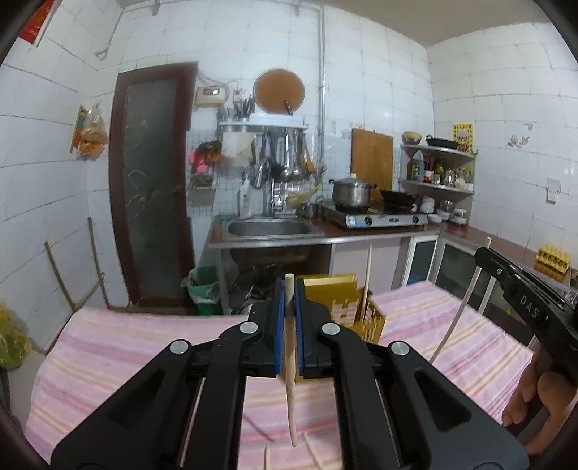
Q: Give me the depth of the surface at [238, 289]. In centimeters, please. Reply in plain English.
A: The surface at [238, 289] is at a depth of 147.4 centimeters.
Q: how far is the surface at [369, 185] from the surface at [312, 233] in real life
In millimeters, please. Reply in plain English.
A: distance from the surface at [312, 233] to the surface at [369, 185] is roughly 474 millimeters
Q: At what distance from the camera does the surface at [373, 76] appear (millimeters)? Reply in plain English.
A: The surface at [373, 76] has a depth from the camera of 1510 millimeters.
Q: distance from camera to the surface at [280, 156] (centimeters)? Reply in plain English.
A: Looking through the camera, the surface at [280, 156] is about 143.1 centimeters away.
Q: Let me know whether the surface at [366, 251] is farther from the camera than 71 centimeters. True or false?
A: True.
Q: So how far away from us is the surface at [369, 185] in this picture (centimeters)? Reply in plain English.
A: In this image, the depth of the surface at [369, 185] is roughly 127.4 centimeters.
